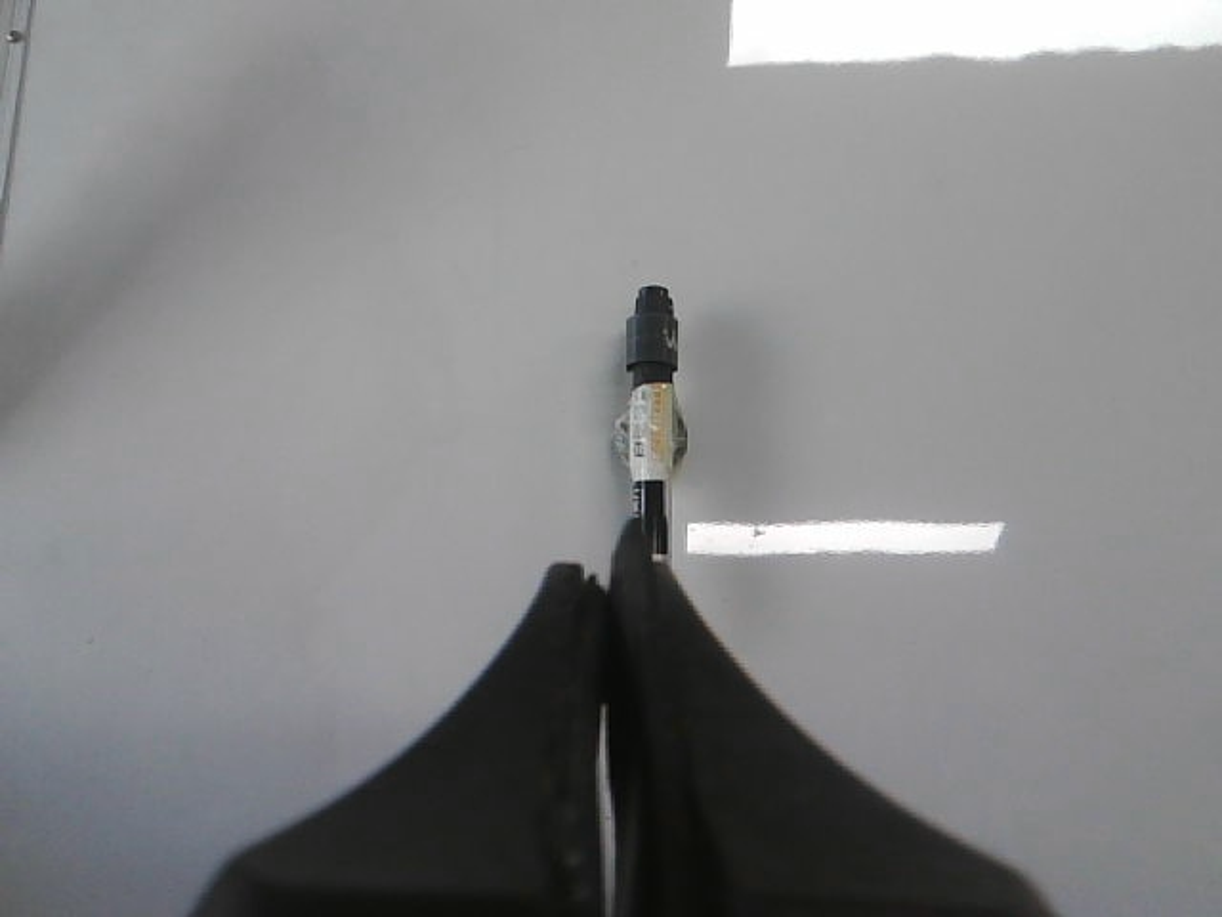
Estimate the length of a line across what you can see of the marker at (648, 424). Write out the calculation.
Real size ~ 2.2 cm
Edge pixels: (627, 424), (682, 424)
Size in the image = 682 - 627 = 55 px
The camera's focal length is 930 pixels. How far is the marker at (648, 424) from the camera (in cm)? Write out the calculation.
Depth = focal length * real size / size in the image = 930 * 2.2 / 55 = 37.2 cm
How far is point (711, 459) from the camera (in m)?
0.384
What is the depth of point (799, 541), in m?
0.377
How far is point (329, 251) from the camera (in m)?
0.406
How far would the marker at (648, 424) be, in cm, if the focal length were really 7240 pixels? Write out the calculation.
Depth = focal length * real size / size in the image = 7240 * 2.2 / 55 = 289.6 cm
